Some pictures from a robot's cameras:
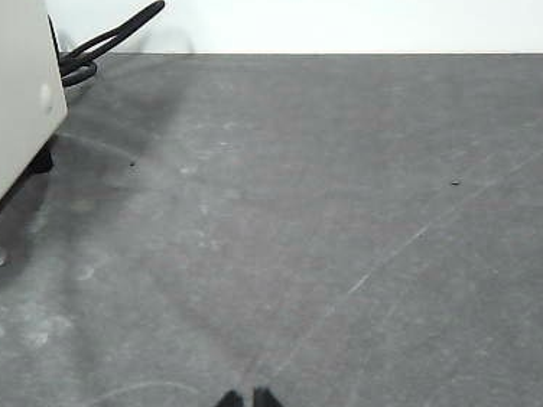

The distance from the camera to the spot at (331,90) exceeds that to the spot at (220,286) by 25.4 centimeters.
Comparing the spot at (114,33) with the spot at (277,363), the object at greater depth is the spot at (114,33).
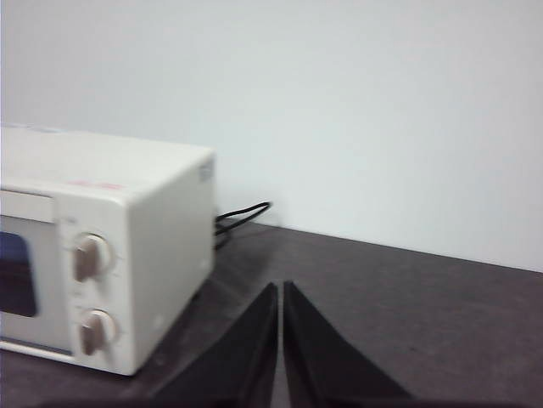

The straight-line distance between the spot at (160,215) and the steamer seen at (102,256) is 6.5 centimeters.
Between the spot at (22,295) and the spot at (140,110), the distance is 47.8 centimeters.
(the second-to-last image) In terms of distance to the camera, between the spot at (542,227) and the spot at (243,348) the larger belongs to the spot at (542,227).
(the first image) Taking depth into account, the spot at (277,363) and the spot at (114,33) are 46.6 centimeters apart.
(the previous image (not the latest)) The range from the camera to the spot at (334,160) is 47.6 centimeters.
